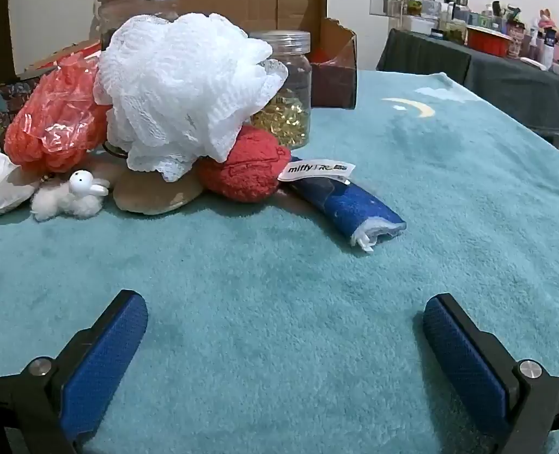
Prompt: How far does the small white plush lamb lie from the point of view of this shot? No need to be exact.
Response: 15 cm

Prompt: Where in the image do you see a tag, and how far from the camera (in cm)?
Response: (317,170), 15 cm

